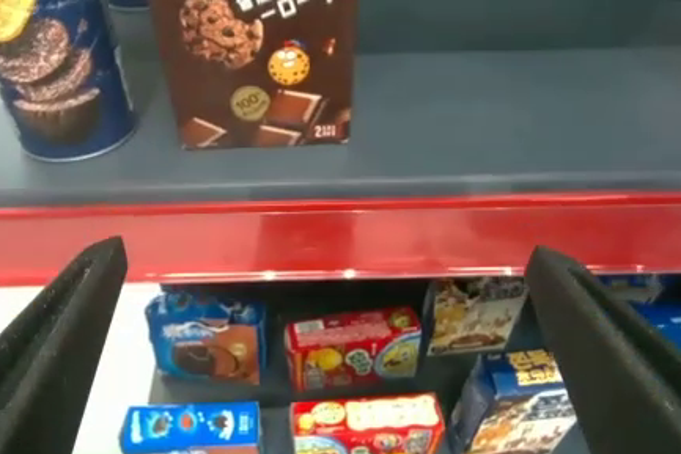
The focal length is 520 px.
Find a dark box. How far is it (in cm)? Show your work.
Location: (258, 54)
Edges: (167, 74), (351, 74)
Span in the image = 351 − 167 = 184 px
Actual span ≈ 8.2 cm
Distance from the camera = focal length × actual span / span in the image = 520 × 8.2 / 184 = 23.2 cm
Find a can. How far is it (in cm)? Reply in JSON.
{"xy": [44, 44], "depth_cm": 22.0}
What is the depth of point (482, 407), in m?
0.467
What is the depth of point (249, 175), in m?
0.248
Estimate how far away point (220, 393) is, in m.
0.611
